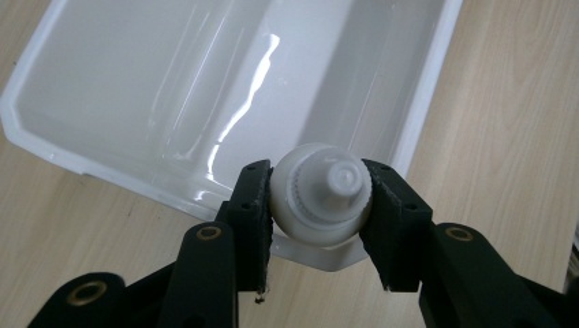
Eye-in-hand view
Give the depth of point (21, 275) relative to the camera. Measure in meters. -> 0.249 m
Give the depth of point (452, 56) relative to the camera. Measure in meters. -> 0.264 m
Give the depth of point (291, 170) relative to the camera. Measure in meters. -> 0.089 m
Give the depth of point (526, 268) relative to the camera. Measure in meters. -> 0.231 m
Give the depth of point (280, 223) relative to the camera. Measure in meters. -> 0.089 m
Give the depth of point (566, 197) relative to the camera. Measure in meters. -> 0.238 m
